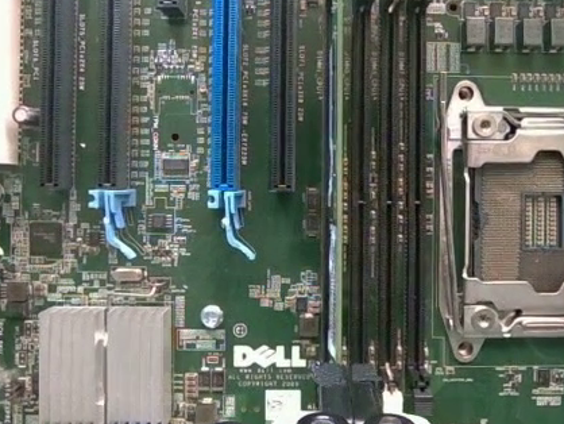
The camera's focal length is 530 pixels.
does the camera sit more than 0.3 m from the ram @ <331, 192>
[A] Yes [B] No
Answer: B
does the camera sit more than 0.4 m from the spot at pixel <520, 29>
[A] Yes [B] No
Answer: B
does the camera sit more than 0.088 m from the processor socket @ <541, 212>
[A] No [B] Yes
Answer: B
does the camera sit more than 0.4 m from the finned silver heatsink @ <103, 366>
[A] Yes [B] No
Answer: B
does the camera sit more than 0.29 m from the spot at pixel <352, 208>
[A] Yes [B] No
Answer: B
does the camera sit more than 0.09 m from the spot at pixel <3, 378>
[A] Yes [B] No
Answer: A
